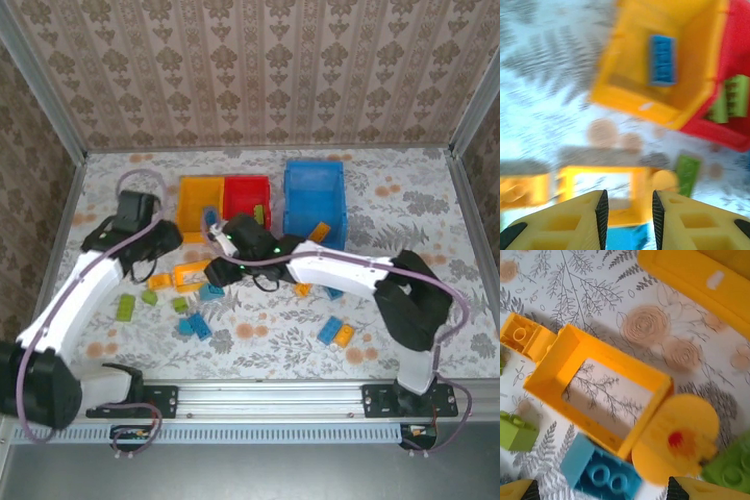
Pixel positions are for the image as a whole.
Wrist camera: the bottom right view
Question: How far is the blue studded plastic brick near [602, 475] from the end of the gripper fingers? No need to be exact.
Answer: 8 cm

